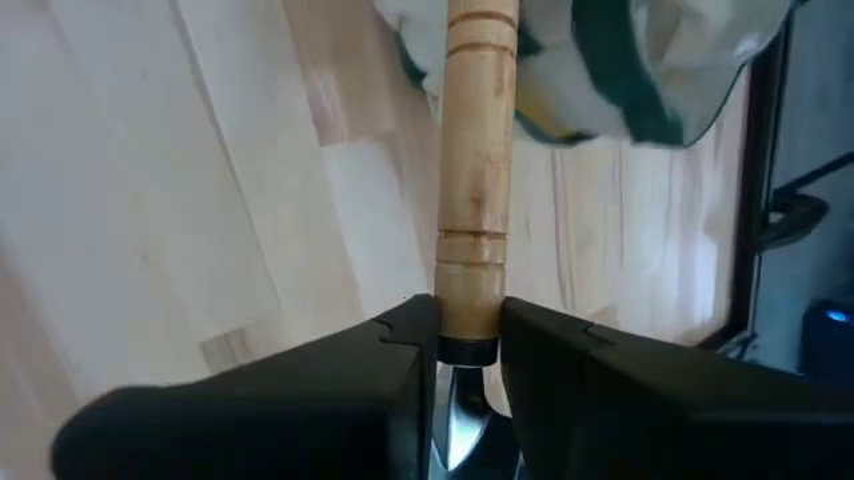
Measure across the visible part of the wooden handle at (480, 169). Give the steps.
True span ≈ 1.6 cm
Opposite edges: (440, 167), (508, 171)
Apparent span = sqrt((508 - 440)^2 + (171 - 167)^2) = 68 px
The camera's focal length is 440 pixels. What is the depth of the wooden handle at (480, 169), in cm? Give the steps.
Distance from the camera = focal length * true span / apparent span = 440 * 1.6 / 68 = 10.4 cm
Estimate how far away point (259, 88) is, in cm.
20.6
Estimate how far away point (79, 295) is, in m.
0.191
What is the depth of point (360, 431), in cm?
3.4
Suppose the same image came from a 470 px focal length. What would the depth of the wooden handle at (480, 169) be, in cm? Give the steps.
Distance from the camera = focal length * true span / apparent span = 470 * 1.6 / 68 = 11.1 cm
